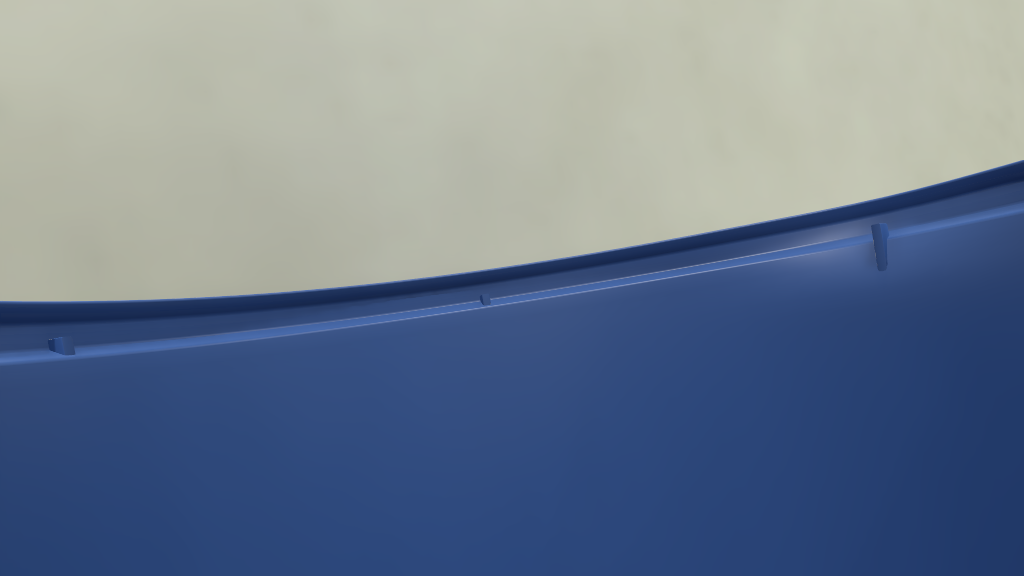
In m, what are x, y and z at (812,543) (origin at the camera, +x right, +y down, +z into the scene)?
(0.097, 0.083, 0.218)

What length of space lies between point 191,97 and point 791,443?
0.977 ft

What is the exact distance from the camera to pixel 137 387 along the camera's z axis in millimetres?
172

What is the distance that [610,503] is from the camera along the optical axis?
239mm

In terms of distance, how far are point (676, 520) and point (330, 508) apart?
0.117 metres

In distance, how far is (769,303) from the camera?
0.761 feet

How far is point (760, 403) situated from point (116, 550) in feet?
0.632

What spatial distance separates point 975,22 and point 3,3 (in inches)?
26.43

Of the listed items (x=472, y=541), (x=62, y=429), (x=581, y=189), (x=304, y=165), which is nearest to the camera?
(x=62, y=429)

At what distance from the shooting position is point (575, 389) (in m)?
0.246

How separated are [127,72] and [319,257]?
11.9cm

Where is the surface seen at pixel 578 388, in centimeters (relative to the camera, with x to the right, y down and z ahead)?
(2.4, 3.7, 24.6)

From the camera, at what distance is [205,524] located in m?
0.177

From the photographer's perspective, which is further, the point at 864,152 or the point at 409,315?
the point at 864,152

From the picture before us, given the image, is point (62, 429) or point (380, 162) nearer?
point (62, 429)

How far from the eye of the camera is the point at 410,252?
1.148ft

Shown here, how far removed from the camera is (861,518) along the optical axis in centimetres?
21.0

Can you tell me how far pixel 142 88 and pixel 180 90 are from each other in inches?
0.62

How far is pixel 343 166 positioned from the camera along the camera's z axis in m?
0.342

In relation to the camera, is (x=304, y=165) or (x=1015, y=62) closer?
(x=304, y=165)

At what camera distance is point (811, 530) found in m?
0.219

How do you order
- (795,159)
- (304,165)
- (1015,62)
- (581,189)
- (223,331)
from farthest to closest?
(1015,62) > (795,159) > (581,189) > (304,165) > (223,331)

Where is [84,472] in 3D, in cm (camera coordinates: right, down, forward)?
(-9.7, 4.2, 15.3)
